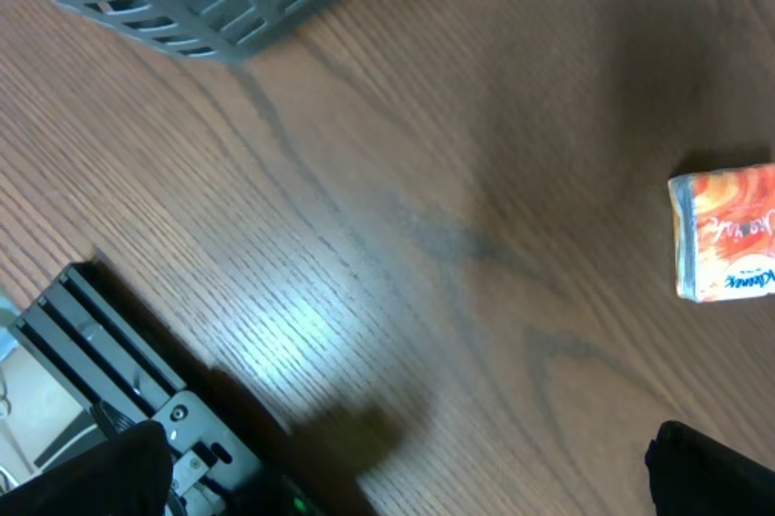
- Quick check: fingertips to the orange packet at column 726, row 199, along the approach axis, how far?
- about 19.0 cm
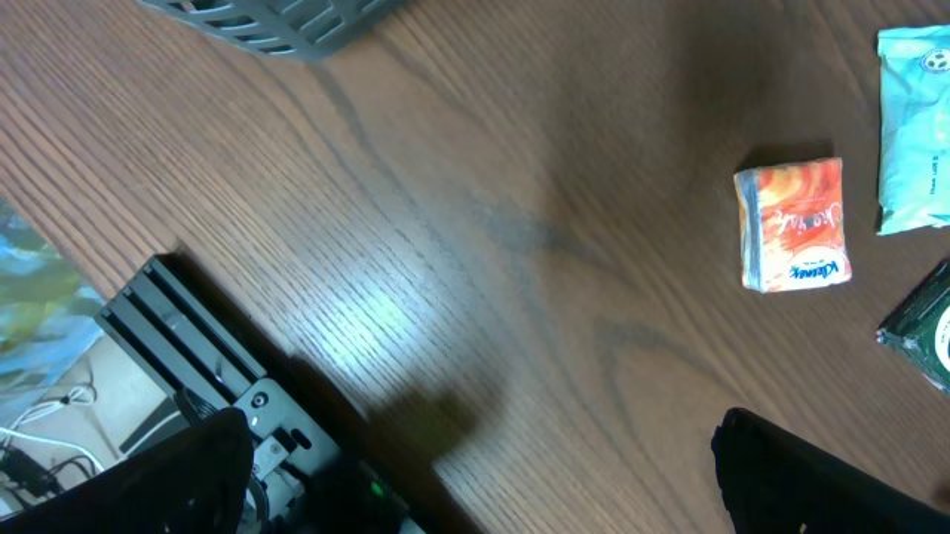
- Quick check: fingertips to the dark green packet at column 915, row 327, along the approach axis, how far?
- about 17.2 cm
